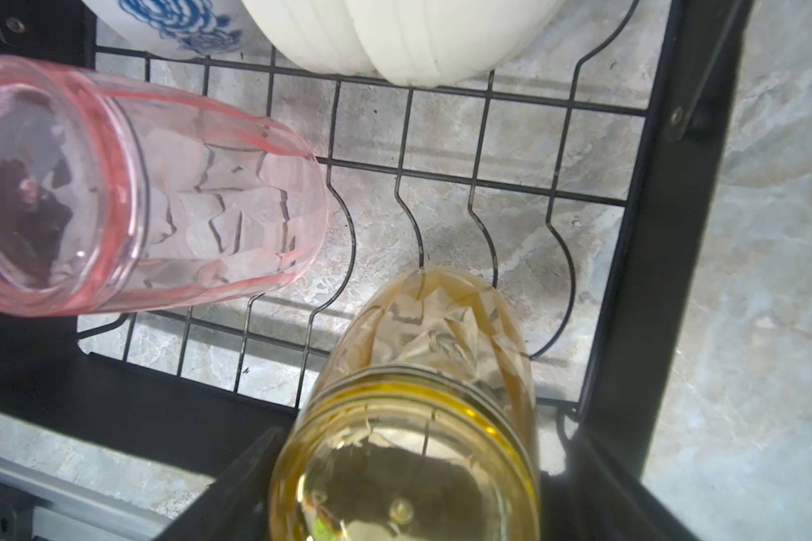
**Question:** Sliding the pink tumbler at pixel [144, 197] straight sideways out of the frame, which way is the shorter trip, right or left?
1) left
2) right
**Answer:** 1) left

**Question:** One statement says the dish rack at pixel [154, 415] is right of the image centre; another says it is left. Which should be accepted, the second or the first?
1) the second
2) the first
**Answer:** 1) the second

